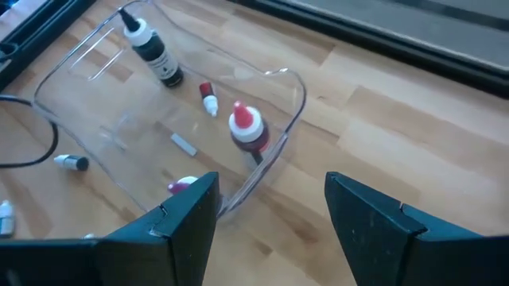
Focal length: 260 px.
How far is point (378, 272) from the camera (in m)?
0.073
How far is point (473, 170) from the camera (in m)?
0.262
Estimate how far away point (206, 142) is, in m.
0.329
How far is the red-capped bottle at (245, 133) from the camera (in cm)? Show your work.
Physical size ~ 3.1 cm
Edge pixels: (234, 143), (263, 120)
Size in pixels = sqrt((263 - 234)**2 + (143 - 120)**2) = 37 px
Depth = focal length * physical size / size in pixels = 260 * 3.1 / 37 = 21.8 cm
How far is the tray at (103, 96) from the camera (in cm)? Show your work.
Physical size ~ 24.5 cm
Edge pixels: (127, 191), (205, 40)
Size in pixels = sqrt((205 - 127)**2 + (191 - 40)**2) = 170 px
Depth = focal length * physical size / size in pixels = 260 * 24.5 / 170 = 37.5 cm
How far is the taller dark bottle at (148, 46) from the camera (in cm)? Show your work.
Physical size ~ 3.1 cm
Edge pixels: (138, 54), (160, 39)
Size in pixels = sqrt((160 - 138)**2 + (54 - 39)**2) = 27 px
Depth = focal length * physical size / size in pixels = 260 * 3.1 / 27 = 29.9 cm
